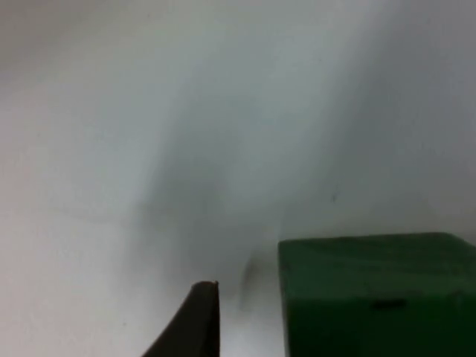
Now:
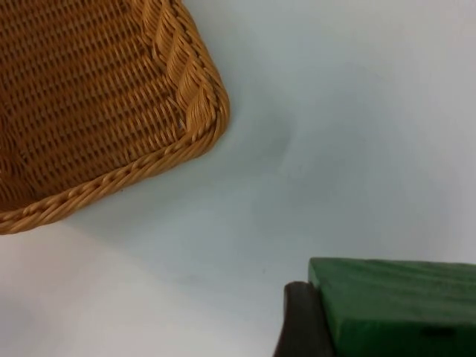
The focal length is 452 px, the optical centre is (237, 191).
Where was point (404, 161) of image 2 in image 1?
out of view
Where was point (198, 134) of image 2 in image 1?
out of view
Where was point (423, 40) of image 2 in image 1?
out of view
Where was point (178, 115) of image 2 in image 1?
out of view
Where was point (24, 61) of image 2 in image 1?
out of view
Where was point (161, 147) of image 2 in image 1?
out of view
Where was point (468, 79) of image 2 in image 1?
out of view
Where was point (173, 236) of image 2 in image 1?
[77, 109]
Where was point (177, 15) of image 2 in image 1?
out of view
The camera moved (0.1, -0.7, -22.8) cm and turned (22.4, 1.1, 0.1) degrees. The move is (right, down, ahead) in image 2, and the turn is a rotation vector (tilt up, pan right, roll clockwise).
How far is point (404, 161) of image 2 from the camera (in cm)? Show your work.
Match in image 1: out of view, so can't triangulate
Depth ~ 37.6 cm
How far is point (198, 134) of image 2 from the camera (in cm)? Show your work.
Match in image 1: out of view, so can't triangulate
Depth ~ 31.1 cm
